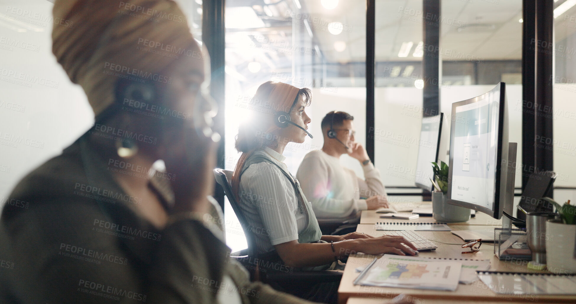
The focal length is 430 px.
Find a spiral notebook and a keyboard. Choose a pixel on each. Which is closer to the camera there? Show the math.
Spiral notebook: pixel (413, 226), depth ≈ 160.5 cm
Keyboard: pixel (414, 239), depth ≈ 132.0 cm
Comparison: 132.0 < 160.5
Closer to the camera: keyboard
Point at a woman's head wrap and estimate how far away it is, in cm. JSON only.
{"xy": [263, 123], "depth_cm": 148.8}
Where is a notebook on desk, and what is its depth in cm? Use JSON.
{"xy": [411, 273], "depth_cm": 98.6}
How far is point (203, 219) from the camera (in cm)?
49.7
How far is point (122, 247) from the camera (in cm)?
49.3
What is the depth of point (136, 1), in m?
0.471
